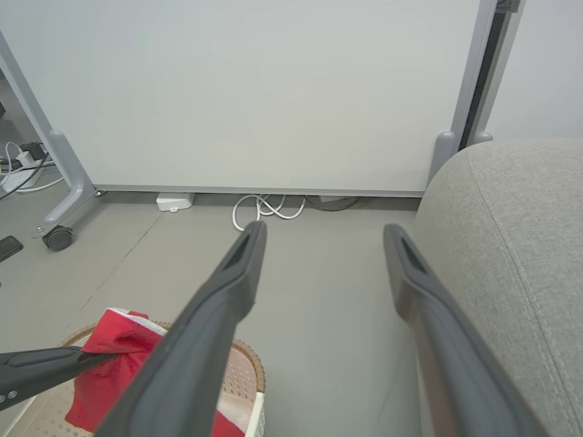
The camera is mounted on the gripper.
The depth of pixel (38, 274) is 29.5 inches.
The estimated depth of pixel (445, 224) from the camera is 12.6 inches.
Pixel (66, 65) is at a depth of 26.5 inches.
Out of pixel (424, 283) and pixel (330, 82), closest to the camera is pixel (424, 283).
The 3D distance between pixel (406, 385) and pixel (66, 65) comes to 36.6 inches.
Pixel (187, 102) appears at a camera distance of 26.7 inches.
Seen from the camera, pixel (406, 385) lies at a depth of 17.8 inches.
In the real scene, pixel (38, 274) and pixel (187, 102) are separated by 21.3 inches, point to point.
